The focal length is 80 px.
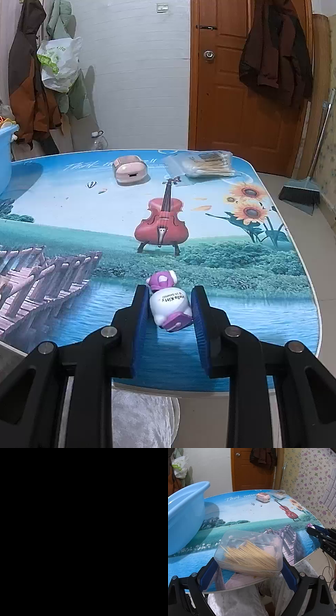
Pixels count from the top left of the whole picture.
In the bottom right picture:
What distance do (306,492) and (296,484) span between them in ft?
0.84

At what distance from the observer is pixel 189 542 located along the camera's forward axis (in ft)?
0.46

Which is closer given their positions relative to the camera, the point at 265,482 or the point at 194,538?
the point at 194,538

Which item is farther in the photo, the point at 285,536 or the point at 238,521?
the point at 238,521

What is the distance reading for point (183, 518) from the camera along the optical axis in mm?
86

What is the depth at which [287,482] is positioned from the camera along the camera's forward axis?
48.81 inches

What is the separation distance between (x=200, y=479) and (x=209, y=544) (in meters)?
1.57

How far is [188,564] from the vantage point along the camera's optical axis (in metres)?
0.11

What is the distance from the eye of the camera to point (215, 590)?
0.282 feet

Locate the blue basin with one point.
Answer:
(173, 525)

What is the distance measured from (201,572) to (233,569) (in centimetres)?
4.5

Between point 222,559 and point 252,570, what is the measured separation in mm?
41

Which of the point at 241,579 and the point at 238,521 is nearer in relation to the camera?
the point at 241,579

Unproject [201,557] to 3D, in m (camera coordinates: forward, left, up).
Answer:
(0.121, 0.094, -0.046)

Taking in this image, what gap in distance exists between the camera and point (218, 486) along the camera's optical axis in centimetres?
127.5

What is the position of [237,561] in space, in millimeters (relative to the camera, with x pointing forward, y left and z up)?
(90, 18, -36)

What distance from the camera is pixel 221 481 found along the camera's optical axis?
121.4cm

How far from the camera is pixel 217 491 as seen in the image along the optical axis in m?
1.33
